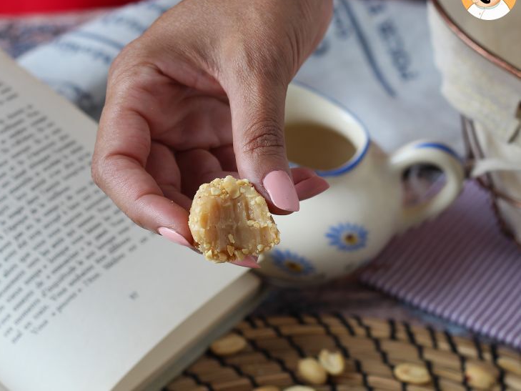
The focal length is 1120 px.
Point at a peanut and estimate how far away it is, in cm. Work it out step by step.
Pixel: (412, 374)
Opposite edges: (393, 369), (430, 378)
Apparent size = sqrt((430 - 393)**2 + (378 - 369)**2) = 38 px
Actual size ~ 1.9 cm
Depth = focal length * actual size / apparent size = 1120 * 1.9 / 38 = 56.0 cm
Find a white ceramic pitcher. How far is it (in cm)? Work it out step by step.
Pixel: (352, 199)
Opposite edges: (281, 282), (417, 141)
Apparent size = sqrt((417 - 281)**2 + (282 - 141)**2) = 196 px
Actual size ~ 10.1 cm
Depth = focal length * actual size / apparent size = 1120 * 10.1 / 196 = 57.7 cm
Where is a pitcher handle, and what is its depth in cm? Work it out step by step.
Pixel: (437, 161)
Opposite edges: (422, 221), (433, 142)
Apparent size = sqrt((433 - 422)**2 + (221 - 142)**2) = 80 px
Actual size ~ 4.1 cm
Depth = focal length * actual size / apparent size = 1120 * 4.1 / 80 = 57.4 cm
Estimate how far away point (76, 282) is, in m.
0.551
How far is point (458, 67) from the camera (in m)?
0.574
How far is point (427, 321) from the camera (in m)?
0.600
